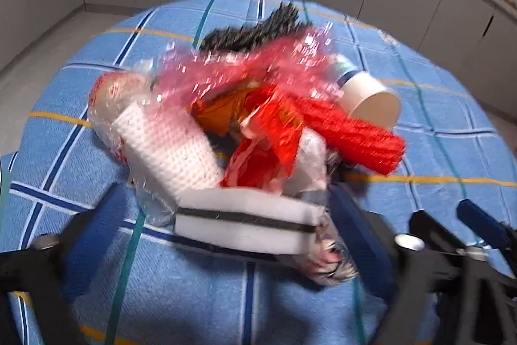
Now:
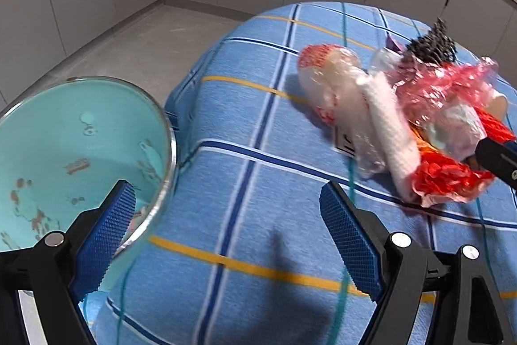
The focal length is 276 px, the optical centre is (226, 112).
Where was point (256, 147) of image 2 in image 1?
[46, 188]
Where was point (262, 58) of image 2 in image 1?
[83, 84]
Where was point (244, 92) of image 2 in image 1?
[53, 127]
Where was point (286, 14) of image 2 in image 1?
[135, 24]
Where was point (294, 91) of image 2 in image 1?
hidden
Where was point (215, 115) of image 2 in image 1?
[21, 156]
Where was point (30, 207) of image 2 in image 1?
out of view
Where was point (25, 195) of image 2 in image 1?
out of view
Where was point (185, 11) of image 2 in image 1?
[104, 16]
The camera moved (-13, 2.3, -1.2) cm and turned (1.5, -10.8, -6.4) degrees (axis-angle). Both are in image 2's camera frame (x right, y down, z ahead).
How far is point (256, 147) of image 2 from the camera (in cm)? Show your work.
Match in image 1: (46, 188)
Lens distortion: too large to triangulate
Depth by eye ~ 20.4 cm
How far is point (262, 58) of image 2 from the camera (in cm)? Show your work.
Match in image 1: (83, 84)
Lens distortion: too large to triangulate
Depth by eye ~ 29.1 cm
